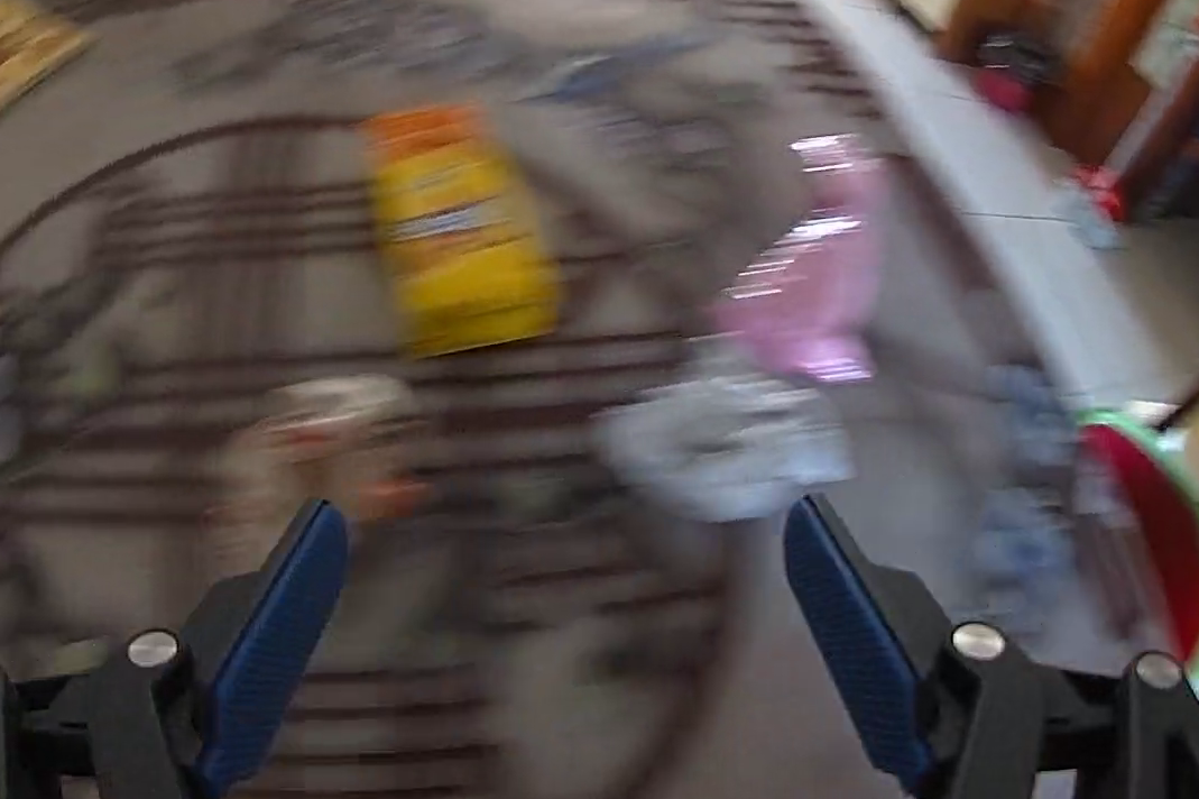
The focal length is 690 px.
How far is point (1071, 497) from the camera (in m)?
0.299
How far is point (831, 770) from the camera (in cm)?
21.5
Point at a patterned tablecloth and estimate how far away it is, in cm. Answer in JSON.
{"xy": [461, 721], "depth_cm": 21.6}
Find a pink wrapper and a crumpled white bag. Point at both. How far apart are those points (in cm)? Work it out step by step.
Pink wrapper: at (811, 271), depth ≈ 31.8 cm
Crumpled white bag: at (719, 450), depth ≈ 24.8 cm
Gap in the image plane ≈ 9.5 cm
Depth gap = 31.8 − 24.8 = 7.0 cm
Distance = √(gap in the image plane² + depth gap²) = √(9.5² + 7.0²) = 11.8 cm
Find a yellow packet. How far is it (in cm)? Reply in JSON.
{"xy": [455, 226], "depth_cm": 30.3}
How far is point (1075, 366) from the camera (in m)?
1.401
